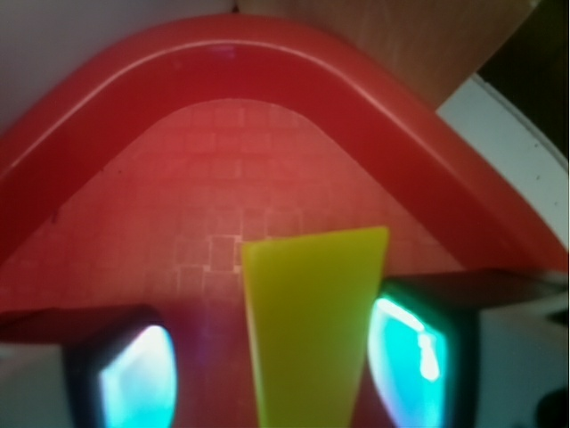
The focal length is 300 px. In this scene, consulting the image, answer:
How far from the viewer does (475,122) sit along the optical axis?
102 mm

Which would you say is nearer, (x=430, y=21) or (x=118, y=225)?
(x=430, y=21)

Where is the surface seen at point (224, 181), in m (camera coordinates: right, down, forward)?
(-0.015, -0.012, 0.093)

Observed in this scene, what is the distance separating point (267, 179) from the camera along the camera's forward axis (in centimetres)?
9.4

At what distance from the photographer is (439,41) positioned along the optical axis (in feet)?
0.208

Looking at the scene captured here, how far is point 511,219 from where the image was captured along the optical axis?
6.9 cm

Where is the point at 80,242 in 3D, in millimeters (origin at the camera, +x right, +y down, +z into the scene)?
(-60, 8, 90)

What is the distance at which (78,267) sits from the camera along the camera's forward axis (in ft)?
0.289

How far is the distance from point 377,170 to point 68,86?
0.095 metres

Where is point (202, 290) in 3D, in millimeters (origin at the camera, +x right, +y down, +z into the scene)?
(-20, 21, 87)

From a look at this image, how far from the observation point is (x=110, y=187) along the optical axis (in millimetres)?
93

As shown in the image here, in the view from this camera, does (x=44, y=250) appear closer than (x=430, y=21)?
No

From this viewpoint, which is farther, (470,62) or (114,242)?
(114,242)

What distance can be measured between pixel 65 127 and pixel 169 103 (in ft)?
0.105

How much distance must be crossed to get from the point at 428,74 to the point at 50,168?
0.354ft

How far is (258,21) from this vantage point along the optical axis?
0.272 feet

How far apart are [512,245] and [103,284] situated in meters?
0.114

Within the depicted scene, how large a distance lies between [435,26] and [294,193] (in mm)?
56

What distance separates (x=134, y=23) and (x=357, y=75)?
0.070 metres

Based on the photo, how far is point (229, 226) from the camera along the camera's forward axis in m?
0.090

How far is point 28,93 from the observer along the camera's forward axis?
78mm
